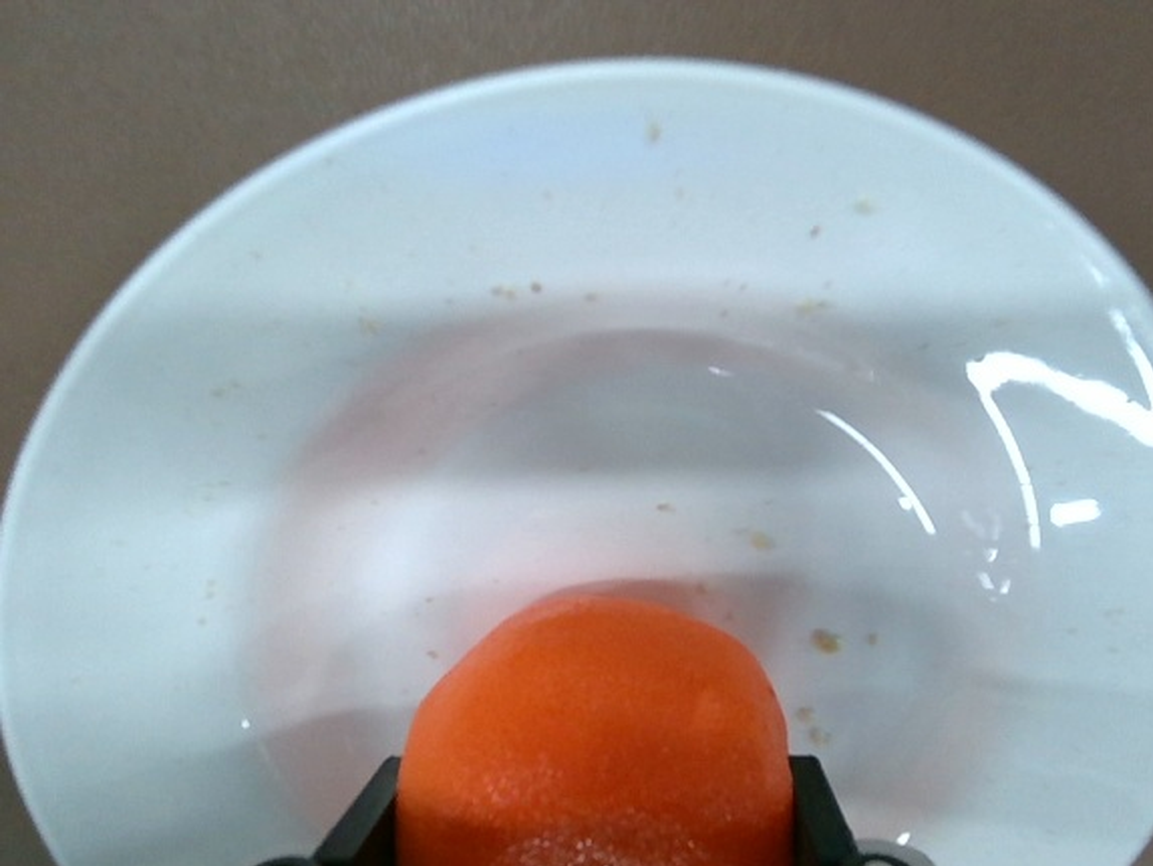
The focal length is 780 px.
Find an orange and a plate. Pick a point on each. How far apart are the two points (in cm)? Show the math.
Orange: at (596, 776), depth: about 12.7 cm
Plate: at (731, 343), depth: about 15.1 cm
Offset in the image plane: about 7.9 cm
Depth offset = 15.1 - 12.7 = 2.4 cm
Distance = sqrt(offset in the image plane^2 + depth offset^2) = sqrt(7.9^2 + 2.4^2) = 8.3 cm
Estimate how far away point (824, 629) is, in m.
0.18
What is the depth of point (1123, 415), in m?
0.14
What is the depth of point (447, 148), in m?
0.11
